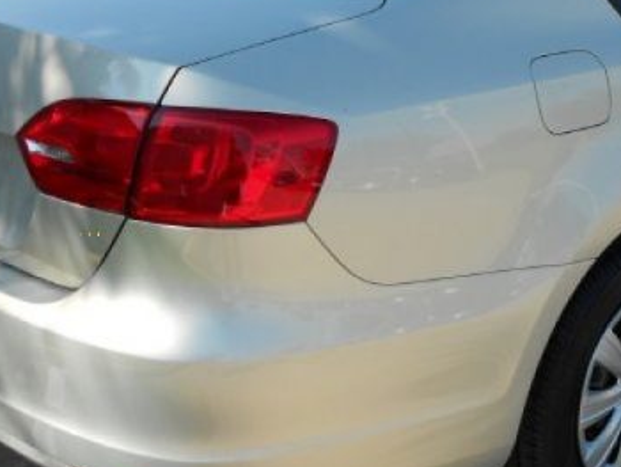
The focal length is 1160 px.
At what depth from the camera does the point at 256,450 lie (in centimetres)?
218

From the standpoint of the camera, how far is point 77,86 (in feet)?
7.28

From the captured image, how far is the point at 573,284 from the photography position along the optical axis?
8.08ft

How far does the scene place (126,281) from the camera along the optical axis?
2.17m

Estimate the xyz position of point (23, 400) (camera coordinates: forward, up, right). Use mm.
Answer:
(2366, -321, -553)

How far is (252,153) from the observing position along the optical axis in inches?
82.0

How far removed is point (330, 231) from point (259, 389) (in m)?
0.31

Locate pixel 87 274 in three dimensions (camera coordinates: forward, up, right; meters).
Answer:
(2.24, -0.07, -0.41)

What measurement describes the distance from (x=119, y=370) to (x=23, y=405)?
0.31 m

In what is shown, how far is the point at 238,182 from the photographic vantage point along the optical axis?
82.0 inches

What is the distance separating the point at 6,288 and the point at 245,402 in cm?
58

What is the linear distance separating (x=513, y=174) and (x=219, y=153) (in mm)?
625

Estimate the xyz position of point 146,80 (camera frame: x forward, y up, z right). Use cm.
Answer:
(214, 28, -30)

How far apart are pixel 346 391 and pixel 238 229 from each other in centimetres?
37

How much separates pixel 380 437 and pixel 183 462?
1.23ft

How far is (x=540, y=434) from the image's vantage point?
2563 millimetres

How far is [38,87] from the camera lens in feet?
7.53

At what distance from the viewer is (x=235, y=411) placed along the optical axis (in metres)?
2.14
